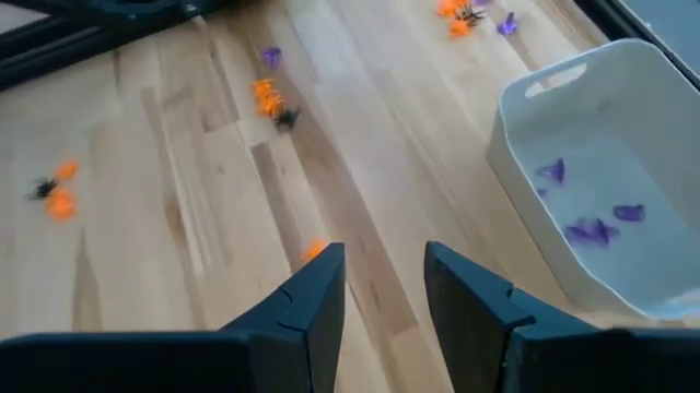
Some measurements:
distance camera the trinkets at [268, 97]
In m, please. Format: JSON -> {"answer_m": 0.398}
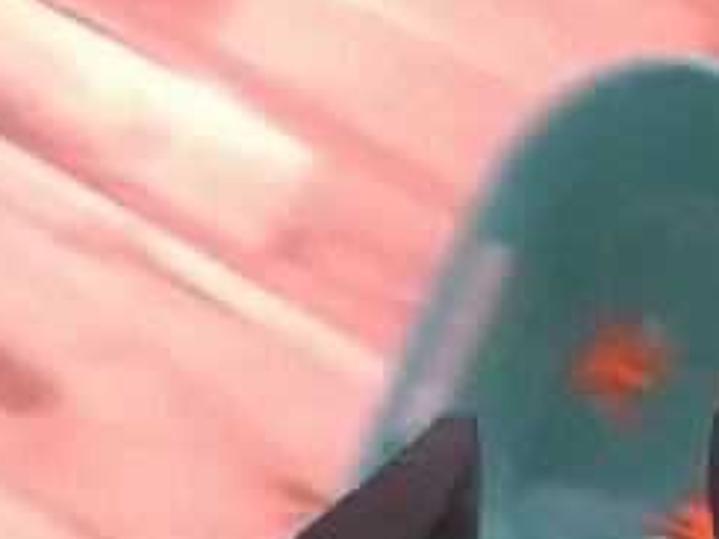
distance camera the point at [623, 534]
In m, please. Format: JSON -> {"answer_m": 0.253}
